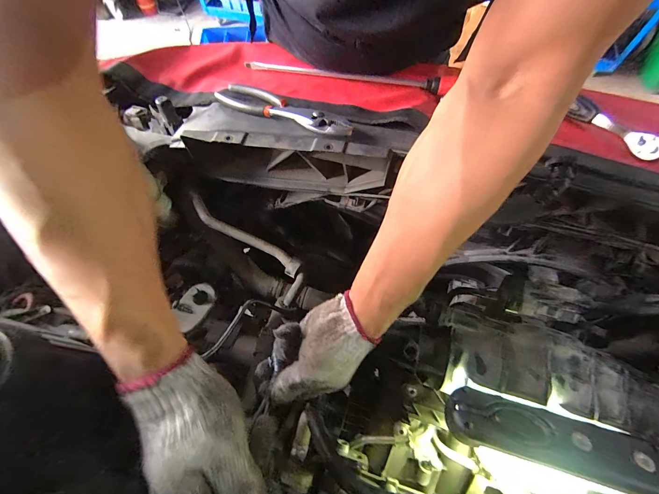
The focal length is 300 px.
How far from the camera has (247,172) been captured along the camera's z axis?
42.5 centimetres

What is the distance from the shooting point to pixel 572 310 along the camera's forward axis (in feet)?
0.98

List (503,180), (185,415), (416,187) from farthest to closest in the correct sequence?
(416,187) → (503,180) → (185,415)

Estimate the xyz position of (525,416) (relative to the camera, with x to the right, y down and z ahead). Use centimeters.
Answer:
(18.1, 15.7, 27.4)

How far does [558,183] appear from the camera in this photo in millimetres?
310

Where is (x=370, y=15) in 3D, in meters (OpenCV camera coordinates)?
(0.039, -0.221, 0.283)

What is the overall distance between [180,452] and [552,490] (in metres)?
0.38

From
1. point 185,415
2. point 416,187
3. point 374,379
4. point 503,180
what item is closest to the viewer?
point 185,415

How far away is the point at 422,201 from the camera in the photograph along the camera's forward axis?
0.26 metres

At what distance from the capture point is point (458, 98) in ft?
0.79

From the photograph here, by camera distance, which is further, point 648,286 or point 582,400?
point 648,286

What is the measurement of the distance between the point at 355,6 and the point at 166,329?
0.32m

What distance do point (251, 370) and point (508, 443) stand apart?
0.34 meters

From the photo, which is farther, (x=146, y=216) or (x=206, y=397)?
(x=146, y=216)

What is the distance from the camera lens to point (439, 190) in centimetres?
24.6

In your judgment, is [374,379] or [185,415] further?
[374,379]

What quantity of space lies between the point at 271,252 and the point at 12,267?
1.305 ft

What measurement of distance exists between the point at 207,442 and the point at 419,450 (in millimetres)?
261

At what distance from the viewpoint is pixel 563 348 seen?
31.7 centimetres

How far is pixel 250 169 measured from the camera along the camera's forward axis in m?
0.42

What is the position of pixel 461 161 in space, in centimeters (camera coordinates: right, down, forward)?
(10.4, -6.8, 23.4)

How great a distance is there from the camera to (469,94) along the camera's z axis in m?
0.23

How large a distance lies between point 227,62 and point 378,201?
0.36 m
